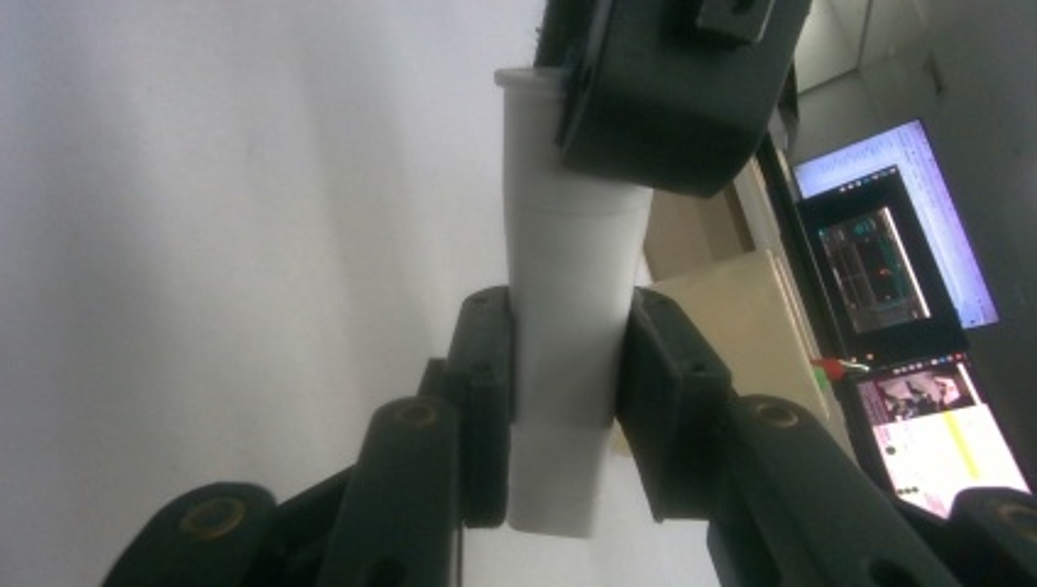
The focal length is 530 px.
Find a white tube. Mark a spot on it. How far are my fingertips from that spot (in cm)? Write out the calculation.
Where the fingertips would meet: pixel (559, 324), depth ≈ 11.2 cm
White tube: pixel (573, 214), depth ≈ 7.7 cm
Forward = object depth − fingertip depth = 7.7 − 11.2 = -3.5 cm
Right of the fingertips ≈ -0.1 cm
Down from the fingertips ≈ -1.8 cm
Straight-line distance = √(forward² + right² + down²) = √((-3.5)² + (-0.1)² + (-1.8)²) = 3.9 cm
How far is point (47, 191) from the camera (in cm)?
10.7
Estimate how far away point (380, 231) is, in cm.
19.2
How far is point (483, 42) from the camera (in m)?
0.325
